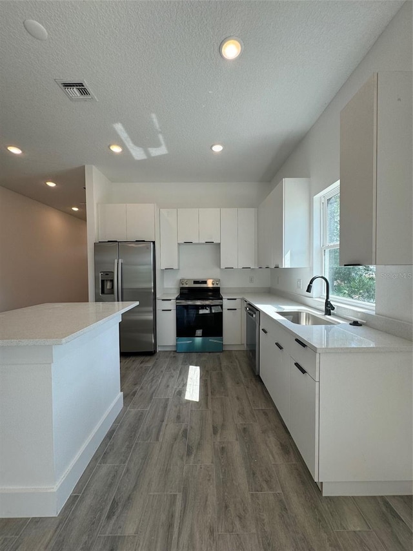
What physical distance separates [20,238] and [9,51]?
411 cm

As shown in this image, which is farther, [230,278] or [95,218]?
[230,278]

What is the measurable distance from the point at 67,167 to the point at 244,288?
3483 mm

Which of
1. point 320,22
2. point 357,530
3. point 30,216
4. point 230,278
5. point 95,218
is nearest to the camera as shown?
point 357,530

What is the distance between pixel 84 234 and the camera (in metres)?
7.39

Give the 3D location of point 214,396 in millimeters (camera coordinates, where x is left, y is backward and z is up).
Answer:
(-84, -2377, -1265)

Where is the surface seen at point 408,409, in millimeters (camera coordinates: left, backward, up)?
(-1131, -1278, -749)

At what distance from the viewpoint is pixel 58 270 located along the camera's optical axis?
611 centimetres

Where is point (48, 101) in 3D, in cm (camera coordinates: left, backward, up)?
(145, -209, 160)

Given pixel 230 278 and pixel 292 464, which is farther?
pixel 230 278

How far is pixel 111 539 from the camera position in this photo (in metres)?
1.12

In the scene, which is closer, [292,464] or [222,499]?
[222,499]

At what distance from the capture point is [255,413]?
210 centimetres

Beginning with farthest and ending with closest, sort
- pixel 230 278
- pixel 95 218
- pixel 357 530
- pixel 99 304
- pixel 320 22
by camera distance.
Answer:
1. pixel 230 278
2. pixel 95 218
3. pixel 99 304
4. pixel 320 22
5. pixel 357 530

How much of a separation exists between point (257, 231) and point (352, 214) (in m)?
2.58

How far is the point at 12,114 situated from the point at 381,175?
322 centimetres

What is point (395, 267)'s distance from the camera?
1.49 meters

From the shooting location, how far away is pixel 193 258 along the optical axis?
4219mm

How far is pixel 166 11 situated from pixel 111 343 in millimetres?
2375

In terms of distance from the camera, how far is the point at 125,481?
4.70 feet

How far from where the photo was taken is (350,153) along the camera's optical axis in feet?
4.45

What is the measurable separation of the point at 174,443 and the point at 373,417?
1363 millimetres

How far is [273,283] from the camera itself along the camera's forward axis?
13.1ft
